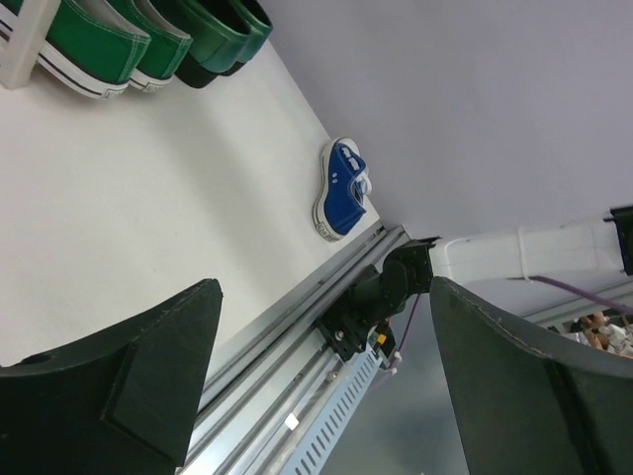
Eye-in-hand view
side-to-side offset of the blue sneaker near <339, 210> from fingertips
Around 2.3 centimeters to the right.
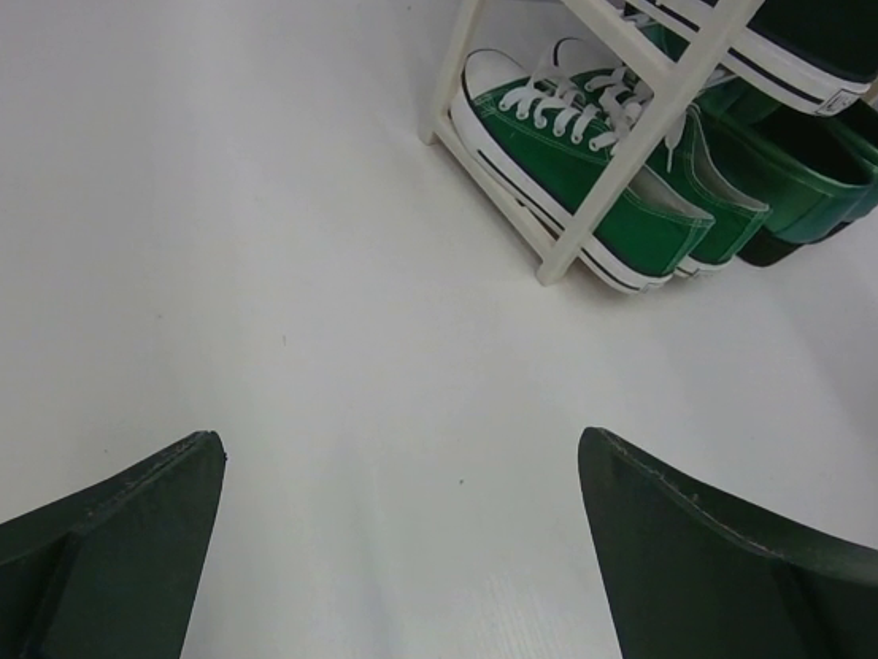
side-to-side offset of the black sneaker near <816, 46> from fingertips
Around 22.6 centimeters to the right.
